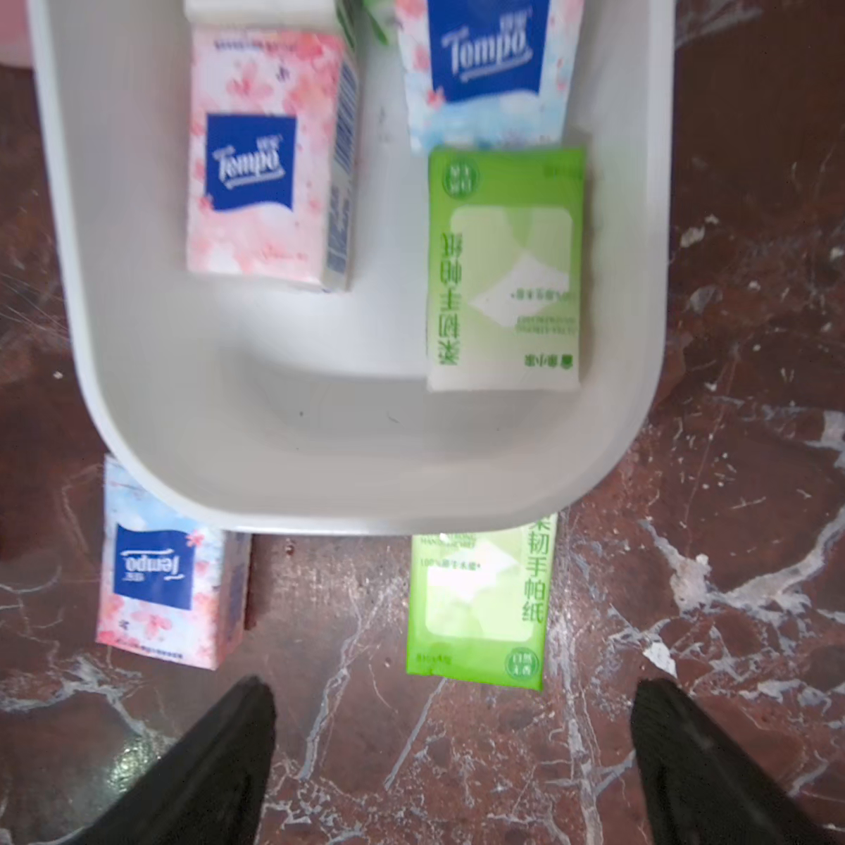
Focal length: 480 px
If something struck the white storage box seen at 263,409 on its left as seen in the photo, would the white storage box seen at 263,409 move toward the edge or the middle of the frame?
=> the middle
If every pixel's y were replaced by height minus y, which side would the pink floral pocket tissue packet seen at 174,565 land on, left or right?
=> left
